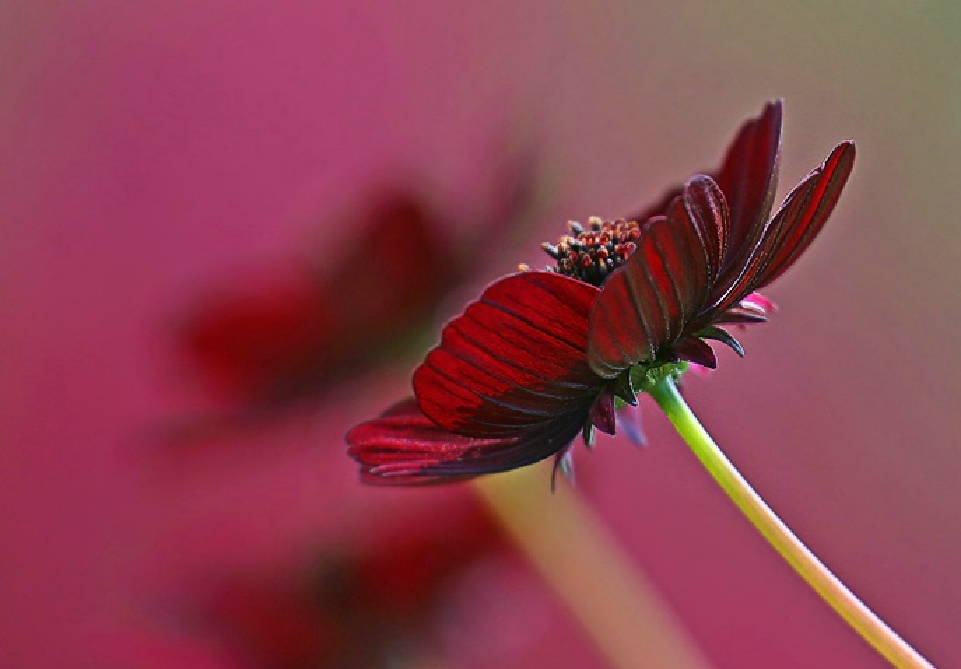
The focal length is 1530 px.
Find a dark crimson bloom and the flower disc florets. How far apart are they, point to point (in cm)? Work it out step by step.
Dark crimson bloom: pixel (603, 321), depth ≈ 9.9 cm
Flower disc florets: pixel (595, 248), depth ≈ 13.3 cm
Difference across the image ≈ 0.7 cm
Depth difference = 13.3 − 9.9 = 3.4 cm
Straight-line distance = √(difference across the image² + depth difference²) = √(0.7² + 3.4²) = 3.5 cm
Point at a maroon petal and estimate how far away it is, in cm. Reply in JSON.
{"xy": [444, 449], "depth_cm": 11.5}
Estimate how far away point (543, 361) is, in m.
0.11
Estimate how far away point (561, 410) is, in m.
0.11
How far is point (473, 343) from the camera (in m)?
0.10
